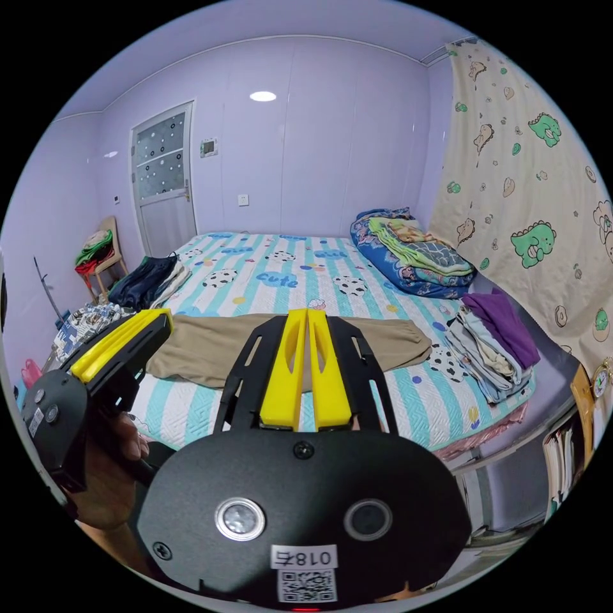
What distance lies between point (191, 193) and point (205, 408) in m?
1.884

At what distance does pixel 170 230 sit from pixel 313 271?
68.86 inches

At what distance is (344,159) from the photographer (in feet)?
3.863

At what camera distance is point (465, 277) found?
833 millimetres

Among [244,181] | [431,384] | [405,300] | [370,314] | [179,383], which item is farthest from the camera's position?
[244,181]

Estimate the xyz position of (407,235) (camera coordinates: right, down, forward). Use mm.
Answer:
(654, -499, 1020)

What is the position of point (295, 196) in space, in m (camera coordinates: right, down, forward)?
(-0.110, -1.003, 1.389)

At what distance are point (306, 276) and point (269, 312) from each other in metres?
0.347

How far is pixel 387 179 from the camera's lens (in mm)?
1258

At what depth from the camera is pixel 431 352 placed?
571 mm

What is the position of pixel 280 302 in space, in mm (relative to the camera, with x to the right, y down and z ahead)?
(-117, -40, 748)

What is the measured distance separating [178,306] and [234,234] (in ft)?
3.555

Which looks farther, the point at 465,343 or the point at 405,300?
the point at 405,300

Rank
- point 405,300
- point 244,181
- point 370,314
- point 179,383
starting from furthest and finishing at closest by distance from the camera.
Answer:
point 244,181 → point 405,300 → point 370,314 → point 179,383

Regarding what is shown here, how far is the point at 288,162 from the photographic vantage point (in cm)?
120.1

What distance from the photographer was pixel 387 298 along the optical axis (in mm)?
839

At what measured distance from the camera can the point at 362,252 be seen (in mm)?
1305

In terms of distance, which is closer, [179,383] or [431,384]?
[179,383]

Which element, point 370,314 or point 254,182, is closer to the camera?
point 370,314

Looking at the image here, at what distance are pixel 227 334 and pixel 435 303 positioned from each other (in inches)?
39.71

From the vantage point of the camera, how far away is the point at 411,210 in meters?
1.403

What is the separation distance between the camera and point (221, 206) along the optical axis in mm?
1410

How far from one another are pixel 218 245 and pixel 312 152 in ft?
3.616
